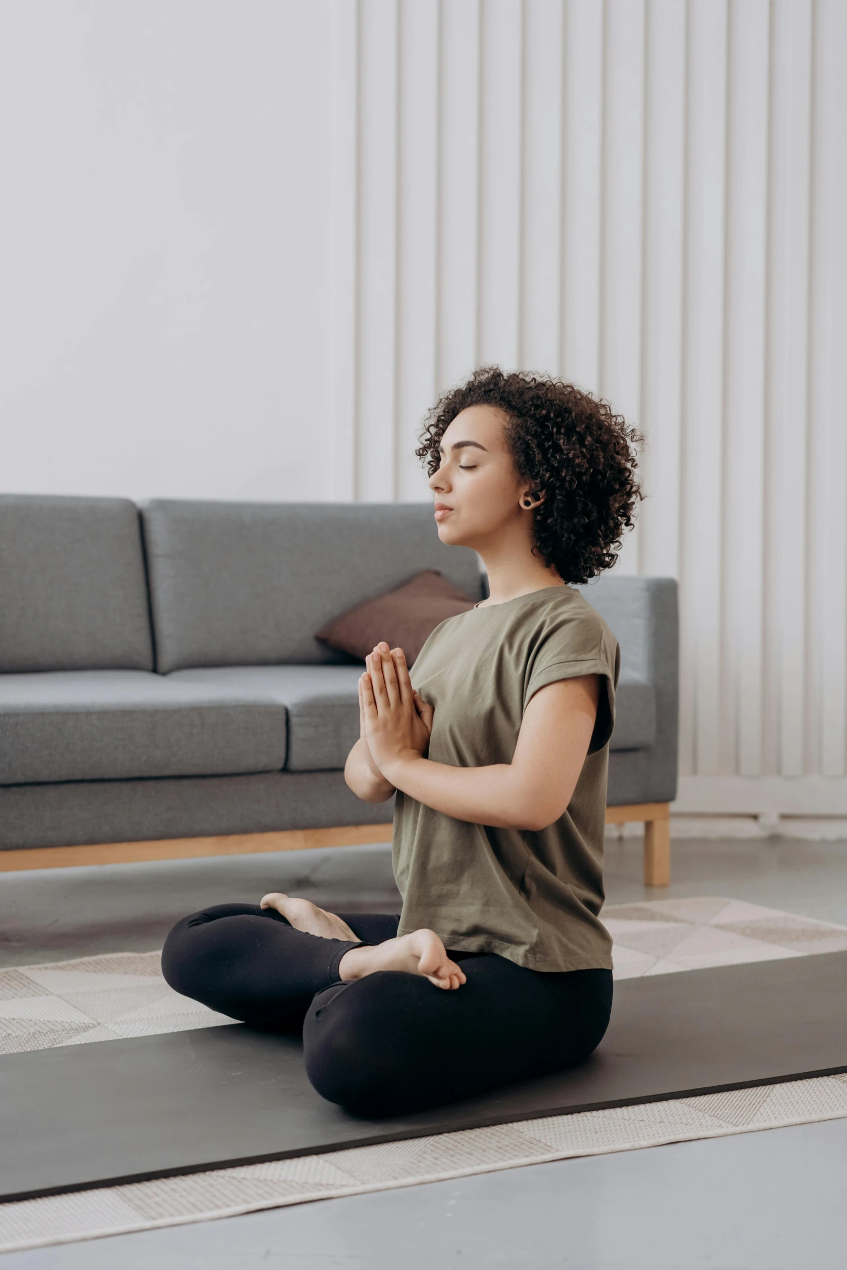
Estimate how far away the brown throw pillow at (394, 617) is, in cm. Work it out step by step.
Edge pixels: (356, 657), (442, 574)
Real size ≈ 20.6 cm
Apparent size = √((442 − 356)² + (657 − 574)²) = 120 px
Focal length ≈ 2820 px
Depth = focal length × real size ÷ apparent size = 2820 × 20.6 ÷ 120 = 484.1 cm
